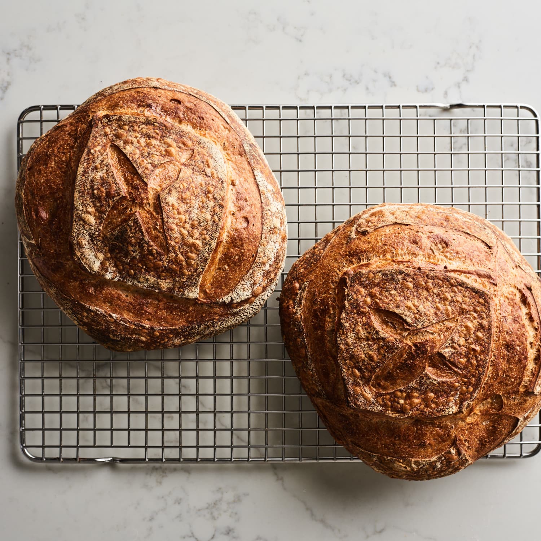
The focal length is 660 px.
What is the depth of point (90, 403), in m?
0.625
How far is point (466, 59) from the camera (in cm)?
62.9
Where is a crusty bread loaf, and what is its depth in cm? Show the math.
Pixel: (152, 217)
Endpoints: (61, 122), (247, 316)
Size in pixels = sqrt((247 - 61)^2 + (316 - 122)^2) = 269 px
Real size ≈ 21.3 cm
Depth = focal length * real size / size in pixels = 660 * 21.3 / 269 = 52.3 cm
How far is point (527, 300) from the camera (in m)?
0.518
